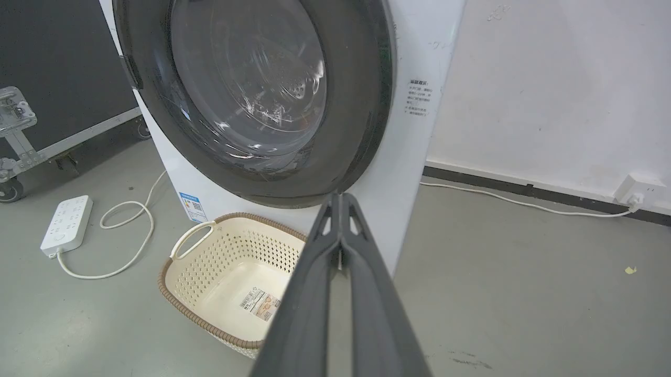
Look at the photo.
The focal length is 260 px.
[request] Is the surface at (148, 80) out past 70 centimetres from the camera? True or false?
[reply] False
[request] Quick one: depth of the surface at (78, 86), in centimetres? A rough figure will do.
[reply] 90 centimetres
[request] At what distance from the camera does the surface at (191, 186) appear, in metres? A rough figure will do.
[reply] 0.66 metres
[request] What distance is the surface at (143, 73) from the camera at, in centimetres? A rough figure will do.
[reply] 45 centimetres
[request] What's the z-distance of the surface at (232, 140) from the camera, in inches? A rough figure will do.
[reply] 20 inches
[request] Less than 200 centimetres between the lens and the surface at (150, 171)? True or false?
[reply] True
